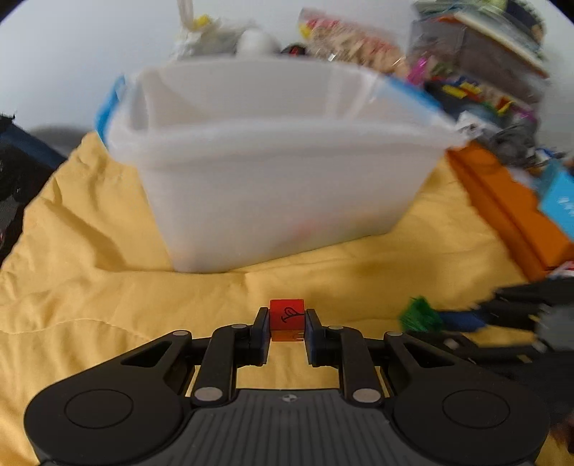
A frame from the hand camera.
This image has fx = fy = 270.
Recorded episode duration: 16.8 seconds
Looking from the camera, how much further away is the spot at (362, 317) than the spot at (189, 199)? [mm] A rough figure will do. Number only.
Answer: 54
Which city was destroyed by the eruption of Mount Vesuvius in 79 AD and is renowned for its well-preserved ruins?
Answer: The city was Pompeii.
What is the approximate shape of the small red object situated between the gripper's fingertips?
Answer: Block-shaped, roughly a cube
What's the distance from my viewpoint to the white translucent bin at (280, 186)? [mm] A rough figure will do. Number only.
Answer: 166
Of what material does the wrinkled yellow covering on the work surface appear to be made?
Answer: Fabric
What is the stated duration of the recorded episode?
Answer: 16.8 seconds
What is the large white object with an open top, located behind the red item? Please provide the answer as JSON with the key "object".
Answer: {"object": "bin"}
